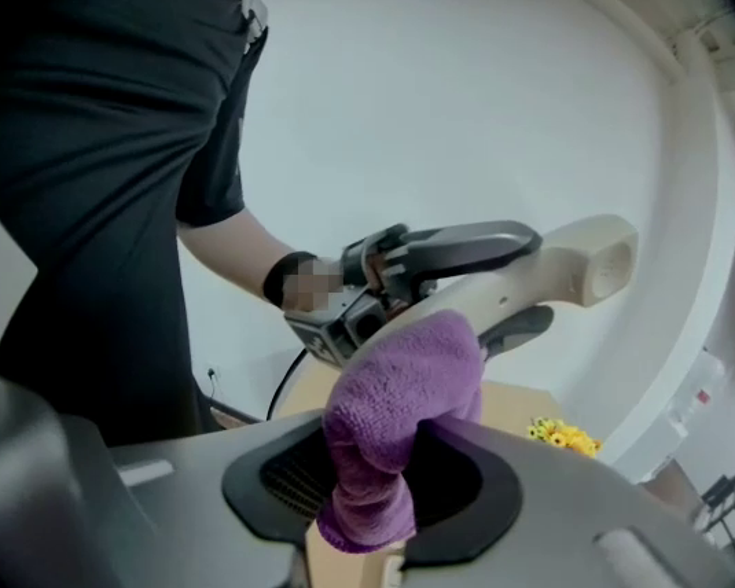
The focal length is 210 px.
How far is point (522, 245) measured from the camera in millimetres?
89

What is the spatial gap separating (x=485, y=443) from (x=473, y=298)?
0.237 ft

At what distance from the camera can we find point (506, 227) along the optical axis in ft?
0.324

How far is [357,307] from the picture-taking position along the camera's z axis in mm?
138

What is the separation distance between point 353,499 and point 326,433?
0.149 ft

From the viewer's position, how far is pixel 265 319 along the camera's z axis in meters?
0.733

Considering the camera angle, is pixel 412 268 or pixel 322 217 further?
pixel 322 217

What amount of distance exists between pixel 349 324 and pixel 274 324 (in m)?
0.696

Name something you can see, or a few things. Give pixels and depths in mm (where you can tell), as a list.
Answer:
- handset [562, 268]
- cloth [396, 392]: 78 mm

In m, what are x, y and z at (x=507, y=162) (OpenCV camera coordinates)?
(0.410, -0.401, 0.494)

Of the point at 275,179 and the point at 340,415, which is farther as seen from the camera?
the point at 275,179

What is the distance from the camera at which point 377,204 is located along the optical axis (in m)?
0.589

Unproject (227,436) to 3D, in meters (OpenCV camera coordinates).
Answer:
(-0.054, 0.053, 0.060)

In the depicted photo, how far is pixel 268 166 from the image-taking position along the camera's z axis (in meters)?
0.590

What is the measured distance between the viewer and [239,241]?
24.2cm

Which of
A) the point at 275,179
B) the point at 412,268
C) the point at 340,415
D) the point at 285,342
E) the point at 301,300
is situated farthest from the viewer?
the point at 285,342

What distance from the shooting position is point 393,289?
15.8 cm

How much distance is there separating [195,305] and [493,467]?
107.7 centimetres
